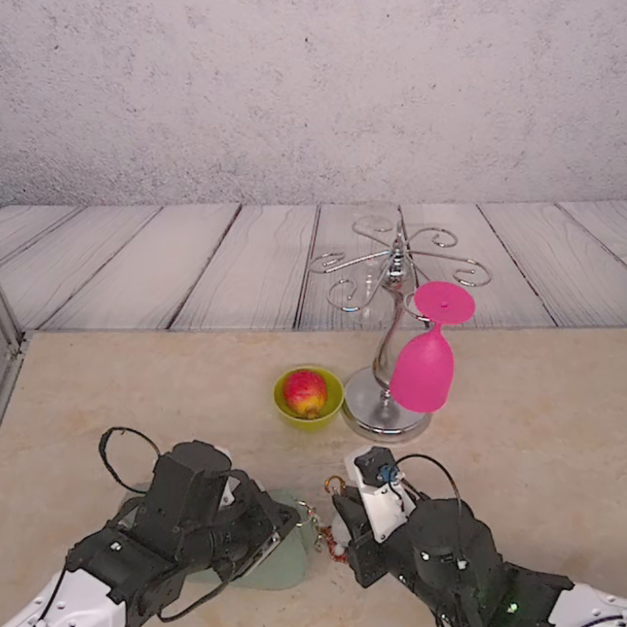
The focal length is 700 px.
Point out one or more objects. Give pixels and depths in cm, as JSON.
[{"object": "silver metal glass rack", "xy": [395, 253], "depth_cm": 90.6}, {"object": "pink plastic wine glass", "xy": [424, 366], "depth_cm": 91.1}]
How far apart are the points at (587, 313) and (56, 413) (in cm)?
92.7
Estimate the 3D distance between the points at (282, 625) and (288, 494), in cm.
20.2
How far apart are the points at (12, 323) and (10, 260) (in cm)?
13.3
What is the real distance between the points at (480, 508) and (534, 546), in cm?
8.9
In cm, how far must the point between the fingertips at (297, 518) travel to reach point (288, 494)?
2.9
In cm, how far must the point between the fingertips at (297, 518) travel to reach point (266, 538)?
10.7
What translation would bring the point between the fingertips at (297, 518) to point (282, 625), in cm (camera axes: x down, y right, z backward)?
15.5, -2.0, -9.3
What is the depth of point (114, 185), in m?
1.056
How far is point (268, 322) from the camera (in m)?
1.264
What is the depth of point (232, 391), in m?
1.153
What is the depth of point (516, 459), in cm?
107.0
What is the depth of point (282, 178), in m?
1.044
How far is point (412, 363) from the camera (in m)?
0.924
